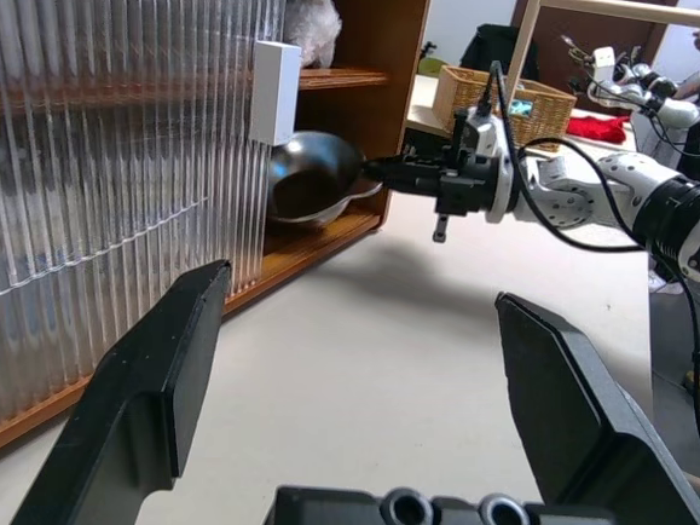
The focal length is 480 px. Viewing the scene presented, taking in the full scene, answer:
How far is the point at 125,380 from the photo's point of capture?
6.9cm

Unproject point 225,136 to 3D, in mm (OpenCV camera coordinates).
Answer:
(-72, -73, 273)

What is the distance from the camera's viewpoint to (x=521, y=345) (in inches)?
3.99

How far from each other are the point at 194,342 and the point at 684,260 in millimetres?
375

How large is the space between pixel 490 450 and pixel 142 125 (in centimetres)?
25.3

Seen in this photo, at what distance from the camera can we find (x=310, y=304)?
37.4cm

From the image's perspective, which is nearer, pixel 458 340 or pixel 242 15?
pixel 242 15

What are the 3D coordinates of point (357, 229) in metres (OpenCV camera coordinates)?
(0.007, -0.033, 0.468)

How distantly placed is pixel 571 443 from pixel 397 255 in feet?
1.294

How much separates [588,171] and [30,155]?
38.4cm

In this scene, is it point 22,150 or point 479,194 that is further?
point 479,194

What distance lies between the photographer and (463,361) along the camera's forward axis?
341 mm

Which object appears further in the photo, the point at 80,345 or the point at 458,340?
the point at 458,340

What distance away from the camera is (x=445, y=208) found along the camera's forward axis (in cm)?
41.0

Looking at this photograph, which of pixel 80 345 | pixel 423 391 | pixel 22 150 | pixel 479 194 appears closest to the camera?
pixel 22 150

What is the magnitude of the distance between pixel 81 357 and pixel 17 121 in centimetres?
12.0

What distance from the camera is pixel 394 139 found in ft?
1.546

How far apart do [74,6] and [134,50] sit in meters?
0.030

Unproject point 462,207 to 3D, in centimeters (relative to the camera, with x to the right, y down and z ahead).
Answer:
(9.5, -4.7, 40.6)

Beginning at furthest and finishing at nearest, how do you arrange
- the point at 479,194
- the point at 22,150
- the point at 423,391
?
the point at 479,194, the point at 423,391, the point at 22,150

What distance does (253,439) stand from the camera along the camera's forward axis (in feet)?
0.822

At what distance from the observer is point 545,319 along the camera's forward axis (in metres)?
0.094

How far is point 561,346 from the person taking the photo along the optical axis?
0.086 metres
